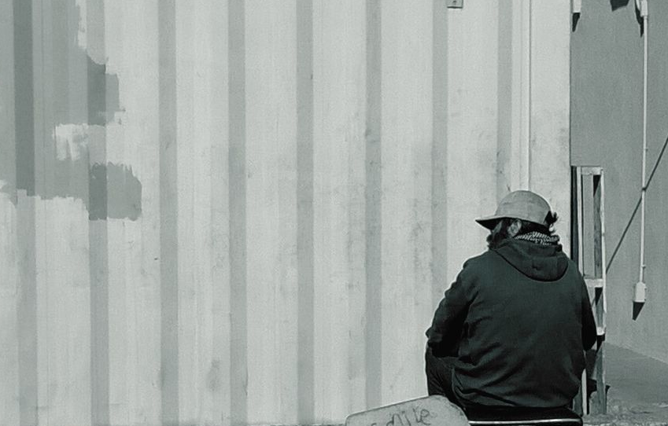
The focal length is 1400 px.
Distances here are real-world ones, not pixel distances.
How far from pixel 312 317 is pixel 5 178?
149 cm

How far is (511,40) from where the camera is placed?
21.0ft

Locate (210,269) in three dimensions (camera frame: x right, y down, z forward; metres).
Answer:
(-0.55, 0.25, 6.25)

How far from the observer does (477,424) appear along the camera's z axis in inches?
239

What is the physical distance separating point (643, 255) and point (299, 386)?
4752mm

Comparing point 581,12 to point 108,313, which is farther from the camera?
point 581,12

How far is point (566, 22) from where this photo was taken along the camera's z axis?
21.1 feet

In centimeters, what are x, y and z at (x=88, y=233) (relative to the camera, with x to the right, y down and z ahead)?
(-108, 9, 614)

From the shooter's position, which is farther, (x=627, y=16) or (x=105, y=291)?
(x=627, y=16)

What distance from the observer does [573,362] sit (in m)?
6.03

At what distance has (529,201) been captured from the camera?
6031mm

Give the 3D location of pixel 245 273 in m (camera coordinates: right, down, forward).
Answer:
(-0.40, 0.27, 6.27)

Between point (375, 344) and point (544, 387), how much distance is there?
82 centimetres

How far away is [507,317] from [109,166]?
1845 millimetres

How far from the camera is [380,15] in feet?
20.6

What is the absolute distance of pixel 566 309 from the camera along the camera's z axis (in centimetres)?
594

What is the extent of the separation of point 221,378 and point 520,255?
146 centimetres

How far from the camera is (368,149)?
632 centimetres

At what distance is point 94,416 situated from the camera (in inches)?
244

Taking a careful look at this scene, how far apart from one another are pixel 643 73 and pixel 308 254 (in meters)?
4.90
